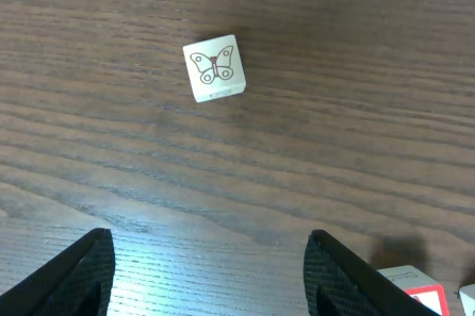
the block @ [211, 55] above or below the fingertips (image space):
above
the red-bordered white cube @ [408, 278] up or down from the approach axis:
down
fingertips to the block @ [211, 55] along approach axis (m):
0.12
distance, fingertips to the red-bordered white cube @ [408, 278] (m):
0.16
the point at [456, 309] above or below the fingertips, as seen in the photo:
below
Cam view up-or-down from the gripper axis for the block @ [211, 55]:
up
